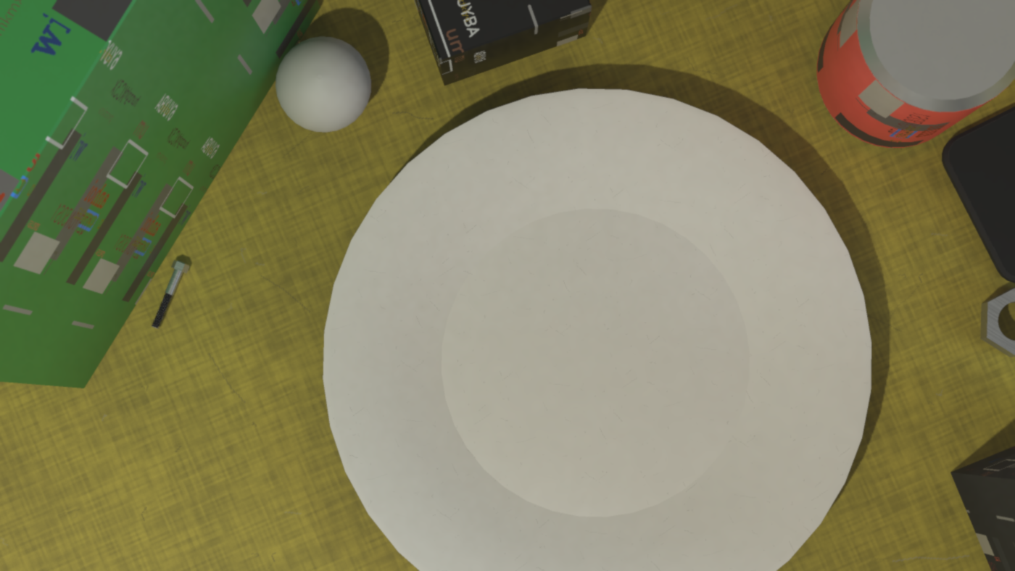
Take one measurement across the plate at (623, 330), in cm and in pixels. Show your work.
True size ≈ 22.5 cm
Opposite edges: (325, 330), (868, 330)
Apparent size = 868 − 325 = 543 px
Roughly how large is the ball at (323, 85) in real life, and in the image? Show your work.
True size ≈ 3.9 cm
Opposite edges: (305, 40), (340, 128)
Apparent size = √((340 − 305)² + (128 − 40)²) = 95 px
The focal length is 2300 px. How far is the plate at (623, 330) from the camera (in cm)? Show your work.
Distance = focal length × true size ÷ apparent size = 2300 × 22.5 ÷ 543 = 95.3 cm
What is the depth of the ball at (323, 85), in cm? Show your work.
Distance = focal length × true size ÷ apparent size = 2300 × 3.9 ÷ 95 = 94.4 cm
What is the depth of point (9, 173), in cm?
68.3
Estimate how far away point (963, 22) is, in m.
0.858
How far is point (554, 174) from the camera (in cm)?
96.8
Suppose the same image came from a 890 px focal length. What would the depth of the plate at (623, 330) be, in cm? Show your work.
Distance = focal length × true size ÷ apparent size = 890 × 22.5 ÷ 543 = 36.9 cm
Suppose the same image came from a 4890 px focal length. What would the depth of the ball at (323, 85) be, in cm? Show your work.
Distance = focal length × true size ÷ apparent size = 4890 × 3.9 ÷ 95 = 200.7 cm
